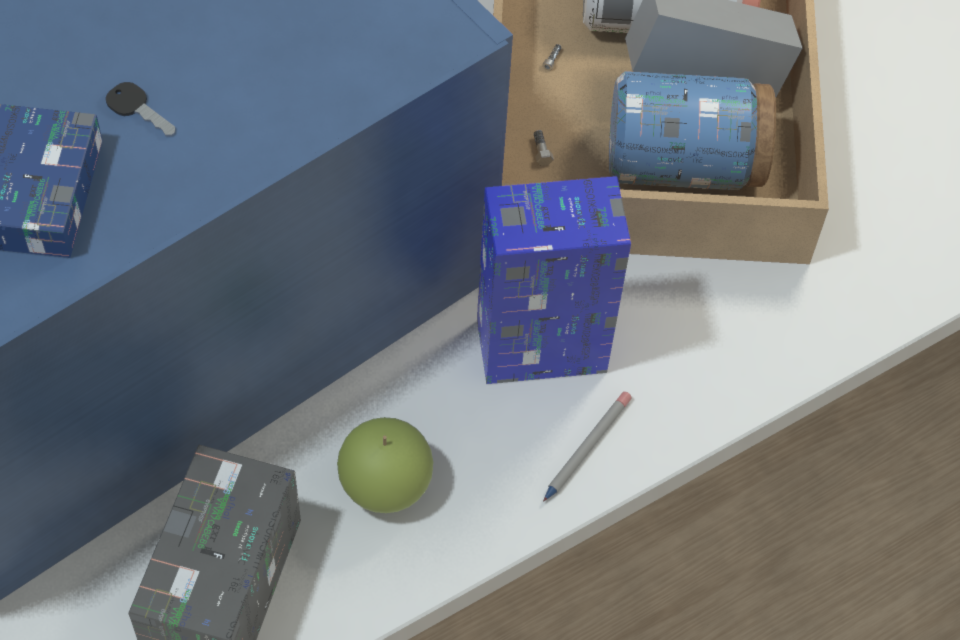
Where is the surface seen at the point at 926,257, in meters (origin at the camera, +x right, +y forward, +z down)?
(0.354, 1.417, -0.049)

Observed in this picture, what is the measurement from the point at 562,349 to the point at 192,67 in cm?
35.0

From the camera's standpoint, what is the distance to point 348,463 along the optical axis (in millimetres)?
1245

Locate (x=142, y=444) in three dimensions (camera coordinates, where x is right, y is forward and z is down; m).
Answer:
(-0.229, 1.214, 0.084)

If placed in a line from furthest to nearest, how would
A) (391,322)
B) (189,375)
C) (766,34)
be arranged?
1. (766,34)
2. (391,322)
3. (189,375)

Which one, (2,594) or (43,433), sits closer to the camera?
(43,433)

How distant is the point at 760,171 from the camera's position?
139.0 cm

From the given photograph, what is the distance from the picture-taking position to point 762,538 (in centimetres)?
207.7

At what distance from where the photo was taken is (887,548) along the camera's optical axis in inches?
81.71

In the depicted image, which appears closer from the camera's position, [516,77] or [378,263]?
[378,263]

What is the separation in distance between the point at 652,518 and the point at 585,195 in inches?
36.53

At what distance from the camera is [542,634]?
6.577 feet

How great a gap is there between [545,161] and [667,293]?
0.15m

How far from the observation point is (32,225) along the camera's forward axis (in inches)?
40.77

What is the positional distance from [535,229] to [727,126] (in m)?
0.24

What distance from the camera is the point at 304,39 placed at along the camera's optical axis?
1.15m

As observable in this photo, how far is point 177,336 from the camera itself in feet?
3.75

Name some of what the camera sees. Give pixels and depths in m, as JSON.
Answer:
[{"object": "box", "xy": [551, 278], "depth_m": 1.228}, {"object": "bolt", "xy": [543, 152], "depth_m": 1.440}]
